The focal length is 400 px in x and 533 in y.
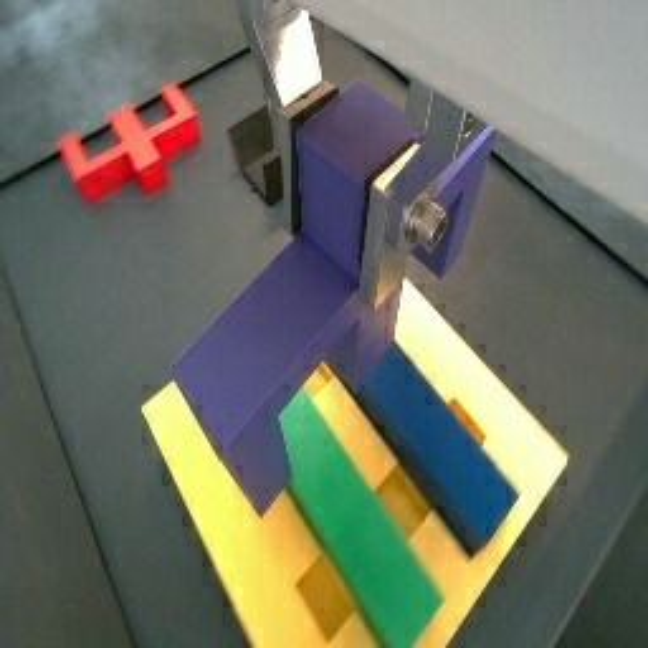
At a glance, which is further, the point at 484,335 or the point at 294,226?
the point at 484,335

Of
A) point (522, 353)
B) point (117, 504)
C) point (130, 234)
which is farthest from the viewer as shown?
point (130, 234)

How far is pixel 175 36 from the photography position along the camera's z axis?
56.1 centimetres

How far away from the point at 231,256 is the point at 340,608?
11.41 inches

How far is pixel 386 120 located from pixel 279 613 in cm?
22.3

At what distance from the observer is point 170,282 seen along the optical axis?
16.83 inches

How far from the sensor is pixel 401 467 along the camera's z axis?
29.3 centimetres

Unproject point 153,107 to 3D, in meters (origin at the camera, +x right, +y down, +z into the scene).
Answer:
(-0.231, -0.233, 0.557)

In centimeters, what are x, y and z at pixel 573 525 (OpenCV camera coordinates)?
(20.9, 12.1, 31.9)

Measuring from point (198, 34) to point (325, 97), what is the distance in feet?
1.751

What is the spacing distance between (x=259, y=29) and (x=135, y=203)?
0.416 m

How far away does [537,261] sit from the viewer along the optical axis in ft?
1.426

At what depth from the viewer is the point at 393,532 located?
243 millimetres

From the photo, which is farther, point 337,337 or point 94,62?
point 94,62

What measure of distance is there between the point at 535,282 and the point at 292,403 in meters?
0.301

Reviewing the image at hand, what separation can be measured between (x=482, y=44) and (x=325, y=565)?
26.2 centimetres

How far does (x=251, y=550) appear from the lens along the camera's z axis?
0.263 meters

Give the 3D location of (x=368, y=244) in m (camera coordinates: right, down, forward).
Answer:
(0.018, -0.021, 0.134)

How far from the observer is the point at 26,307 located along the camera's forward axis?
415 millimetres

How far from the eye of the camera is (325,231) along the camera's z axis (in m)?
0.153

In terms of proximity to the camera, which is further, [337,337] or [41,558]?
[41,558]

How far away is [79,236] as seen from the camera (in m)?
0.456

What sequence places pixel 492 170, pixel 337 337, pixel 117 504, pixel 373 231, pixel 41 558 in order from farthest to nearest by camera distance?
pixel 492 170 > pixel 117 504 > pixel 41 558 > pixel 337 337 > pixel 373 231
